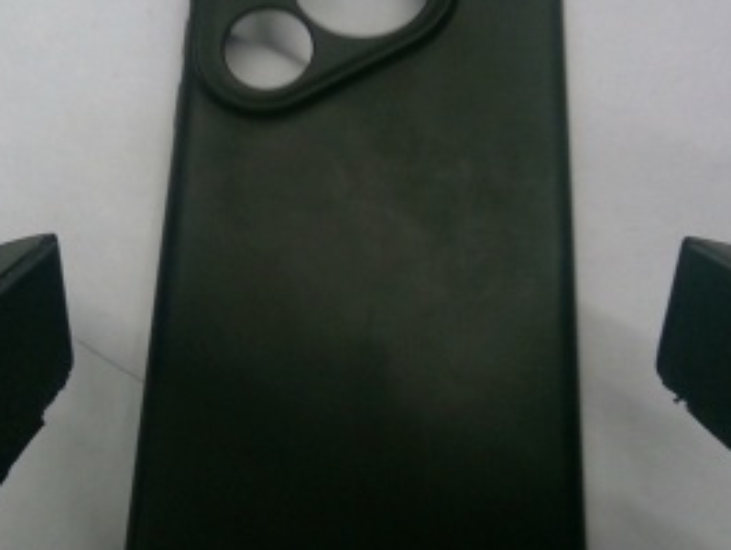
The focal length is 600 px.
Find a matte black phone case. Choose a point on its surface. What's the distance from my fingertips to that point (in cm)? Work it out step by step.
Where the fingertips would meet: at (354, 259), depth ≈ 11.2 cm
Matte black phone case: at (361, 408), depth ≈ 10.5 cm
Ahead = object depth − fingertip depth = 10.5 − 11.2 = -0.7 cm
Right of the fingertips ≈ 0.1 cm
Down from the fingertips ≈ 2.6 cm
Total distance = √(ahead² + right² + down²) = √((-0.7)² + 0.1² + 2.6²) = 2.7 cm
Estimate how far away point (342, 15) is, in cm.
13.3
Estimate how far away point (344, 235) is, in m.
0.112
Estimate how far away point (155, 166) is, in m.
0.126
